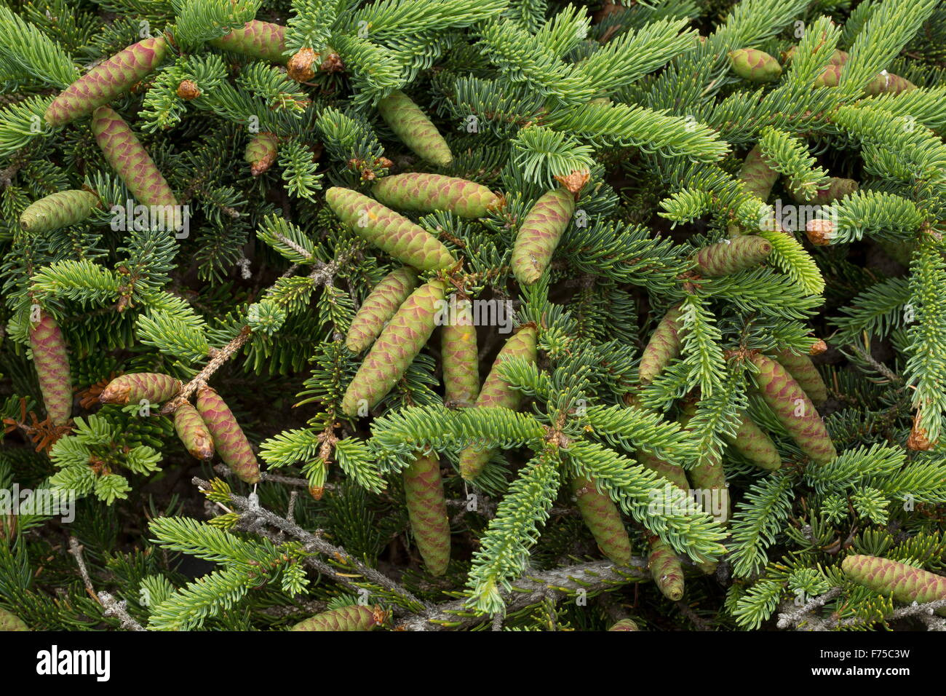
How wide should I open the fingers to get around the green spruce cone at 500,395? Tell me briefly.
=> roughly 0.012m
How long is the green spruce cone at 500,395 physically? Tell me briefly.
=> 0.048m or so.
